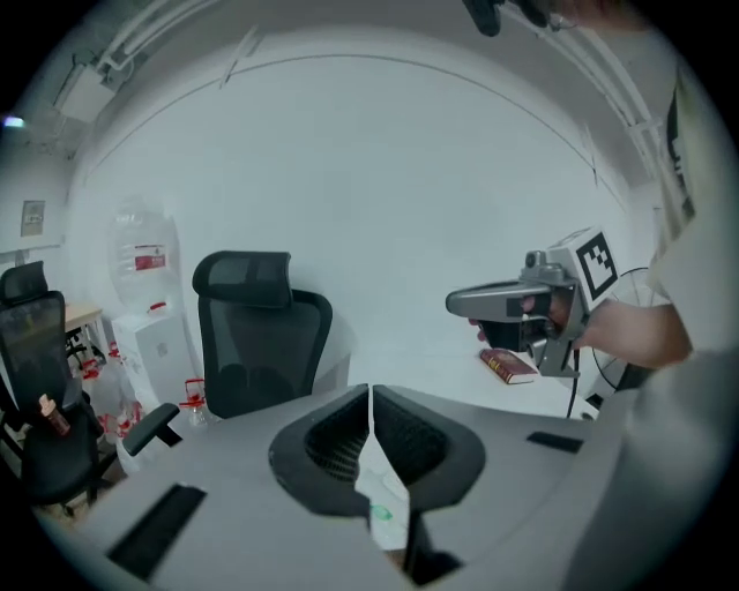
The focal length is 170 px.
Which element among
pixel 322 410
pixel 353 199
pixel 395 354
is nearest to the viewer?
pixel 322 410

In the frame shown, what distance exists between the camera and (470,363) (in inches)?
26.20

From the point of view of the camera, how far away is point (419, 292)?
2.167 feet

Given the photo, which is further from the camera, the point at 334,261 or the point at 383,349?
the point at 383,349

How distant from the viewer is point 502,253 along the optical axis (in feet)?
2.11

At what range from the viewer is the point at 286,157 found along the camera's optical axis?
0.53 meters

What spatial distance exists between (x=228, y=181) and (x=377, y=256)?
71.6 cm

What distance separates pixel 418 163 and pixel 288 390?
3.165ft

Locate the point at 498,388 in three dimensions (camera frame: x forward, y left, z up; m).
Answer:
(0.493, -0.454, -0.326)

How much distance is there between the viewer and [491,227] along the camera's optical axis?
618 millimetres

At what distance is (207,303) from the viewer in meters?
0.52

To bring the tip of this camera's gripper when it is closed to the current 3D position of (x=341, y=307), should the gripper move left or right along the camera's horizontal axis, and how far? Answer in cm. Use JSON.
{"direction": "left", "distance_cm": 11.8}

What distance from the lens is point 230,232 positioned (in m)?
0.58

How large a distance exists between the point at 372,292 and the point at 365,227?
0.24 metres

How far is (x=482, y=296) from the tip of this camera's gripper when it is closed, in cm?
11.8

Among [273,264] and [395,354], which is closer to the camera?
[273,264]

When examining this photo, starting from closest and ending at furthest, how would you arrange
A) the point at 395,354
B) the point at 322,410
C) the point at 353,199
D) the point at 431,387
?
1. the point at 322,410
2. the point at 431,387
3. the point at 353,199
4. the point at 395,354

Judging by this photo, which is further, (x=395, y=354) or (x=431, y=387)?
(x=395, y=354)

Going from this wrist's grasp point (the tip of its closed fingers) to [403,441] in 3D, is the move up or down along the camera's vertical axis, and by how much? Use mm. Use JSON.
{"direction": "down", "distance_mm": 19}

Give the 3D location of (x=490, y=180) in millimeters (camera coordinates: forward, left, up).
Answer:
(575, -512, 494)

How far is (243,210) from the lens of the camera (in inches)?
22.35

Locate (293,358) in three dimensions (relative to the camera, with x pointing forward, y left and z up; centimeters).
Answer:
(53.9, 25.4, -20.8)

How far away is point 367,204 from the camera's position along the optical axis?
0.59 meters

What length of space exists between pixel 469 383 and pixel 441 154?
0.88 metres

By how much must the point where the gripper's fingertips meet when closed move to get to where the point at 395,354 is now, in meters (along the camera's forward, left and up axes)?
(0.589, -0.098, -0.190)

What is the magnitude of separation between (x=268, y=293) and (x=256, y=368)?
0.30 meters

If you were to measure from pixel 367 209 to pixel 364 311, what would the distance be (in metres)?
0.38
